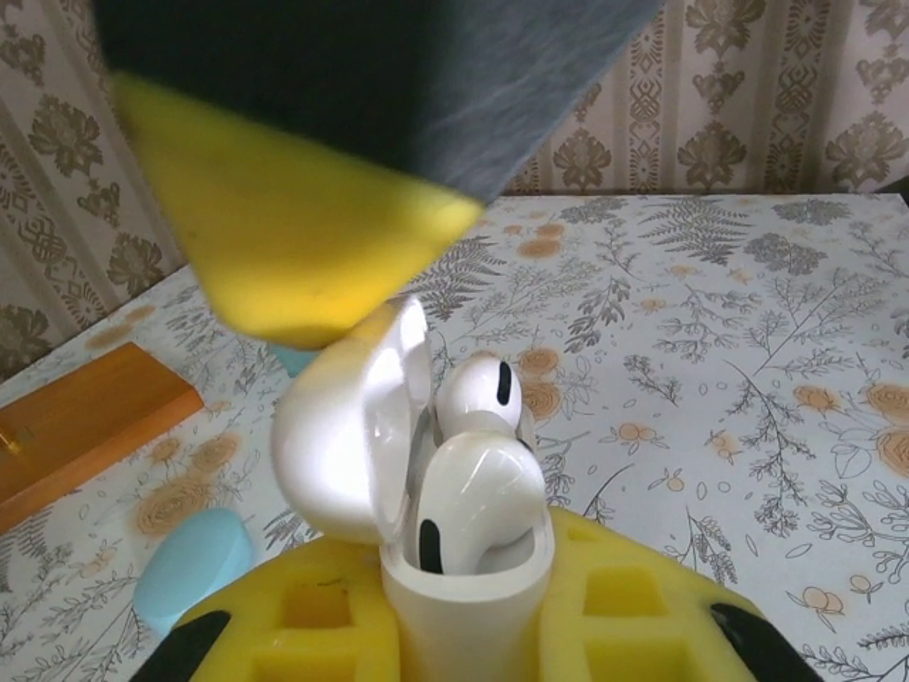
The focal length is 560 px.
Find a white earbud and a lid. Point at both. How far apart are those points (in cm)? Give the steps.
White earbud: pixel (485, 486), depth: about 6.2 cm
Lid: pixel (348, 415), depth: about 5.8 cm
Gap across the image: about 1.7 cm
Depth gap = 6.2 - 5.8 = 0.4 cm
Straight-line distance = sqrt(gap across the image^2 + depth gap^2) = sqrt(1.7^2 + 0.4^2) = 1.7 cm
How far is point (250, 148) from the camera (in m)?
0.050
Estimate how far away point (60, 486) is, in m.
0.339
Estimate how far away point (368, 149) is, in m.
0.051
